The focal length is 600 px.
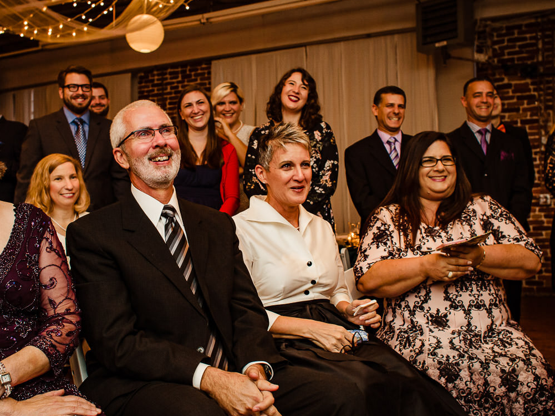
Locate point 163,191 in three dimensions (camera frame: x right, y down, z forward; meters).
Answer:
(-0.39, -0.06, 2.01)

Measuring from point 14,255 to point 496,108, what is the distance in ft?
11.7

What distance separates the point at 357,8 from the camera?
26.1 ft

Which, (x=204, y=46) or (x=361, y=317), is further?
(x=204, y=46)

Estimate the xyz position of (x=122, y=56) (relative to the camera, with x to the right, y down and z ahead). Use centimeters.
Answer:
(-247, -241, 943)

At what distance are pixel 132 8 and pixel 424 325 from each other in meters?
4.35

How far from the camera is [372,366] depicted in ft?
6.39

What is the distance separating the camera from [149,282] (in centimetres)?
181

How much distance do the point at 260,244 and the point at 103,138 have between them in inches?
81.6

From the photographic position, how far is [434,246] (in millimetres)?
2527

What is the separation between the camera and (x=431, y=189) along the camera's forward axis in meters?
2.58

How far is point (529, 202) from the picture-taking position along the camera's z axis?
415 centimetres

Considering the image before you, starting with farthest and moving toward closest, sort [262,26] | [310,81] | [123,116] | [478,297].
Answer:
1. [262,26]
2. [310,81]
3. [478,297]
4. [123,116]

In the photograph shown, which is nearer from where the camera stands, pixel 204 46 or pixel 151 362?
pixel 151 362

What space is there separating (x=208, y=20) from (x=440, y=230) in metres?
6.50

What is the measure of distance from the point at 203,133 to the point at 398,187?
61.6 inches

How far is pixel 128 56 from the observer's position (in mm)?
9395

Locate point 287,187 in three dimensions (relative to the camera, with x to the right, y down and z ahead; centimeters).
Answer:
(4, -8, 244)

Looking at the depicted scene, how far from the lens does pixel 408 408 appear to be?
186 cm

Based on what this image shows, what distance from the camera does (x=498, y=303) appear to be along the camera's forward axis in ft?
8.11

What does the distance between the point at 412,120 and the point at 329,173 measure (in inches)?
181

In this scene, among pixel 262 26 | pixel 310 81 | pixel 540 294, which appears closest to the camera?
pixel 310 81

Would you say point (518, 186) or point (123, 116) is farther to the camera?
point (518, 186)
